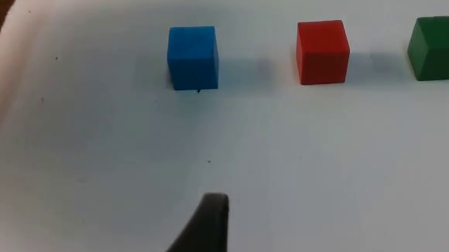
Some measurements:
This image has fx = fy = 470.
Question: To make space for a caption beside the green cube at (441, 49), away from the blue cube at (191, 53), should the image be padded on the left or right edge?
Answer: right

Question: For someone standing across from the camera and looking straight back at it, is the plain red cube at (322, 49) to the right or left of the green cube at (441, 49)?
Answer: right

Question: If a scanner swept across the photo starting from its right edge, which would it reach first, the plain red cube at (322, 49) or the blue cube at (191, 53)?
Answer: the plain red cube

